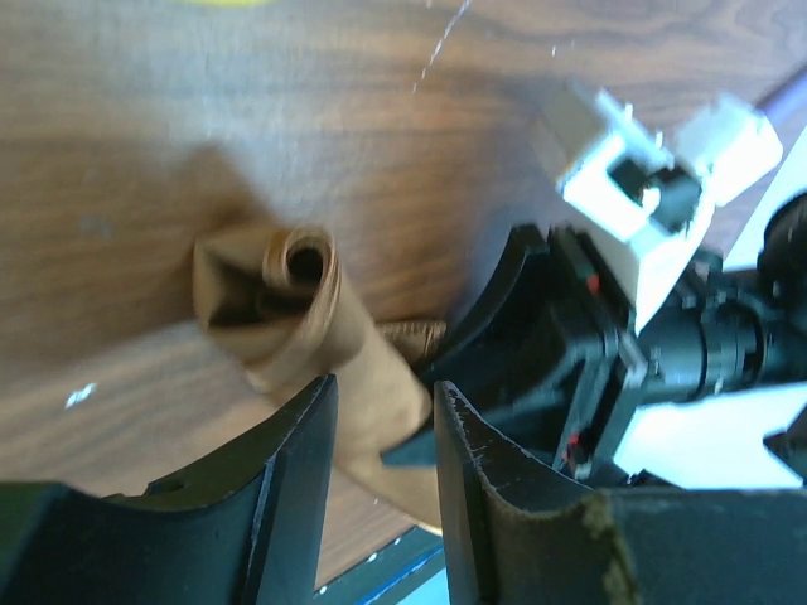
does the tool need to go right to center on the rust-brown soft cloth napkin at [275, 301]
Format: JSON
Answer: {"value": false}
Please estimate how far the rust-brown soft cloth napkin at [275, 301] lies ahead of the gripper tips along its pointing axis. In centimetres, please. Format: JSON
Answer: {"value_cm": 2.1}
